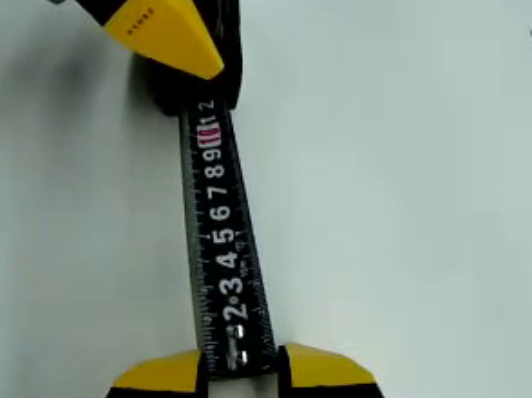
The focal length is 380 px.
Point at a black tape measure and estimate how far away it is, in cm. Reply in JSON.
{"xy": [234, 328], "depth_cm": 11.4}
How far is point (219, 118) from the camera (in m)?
0.173
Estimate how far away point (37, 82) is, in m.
0.216
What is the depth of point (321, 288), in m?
0.141
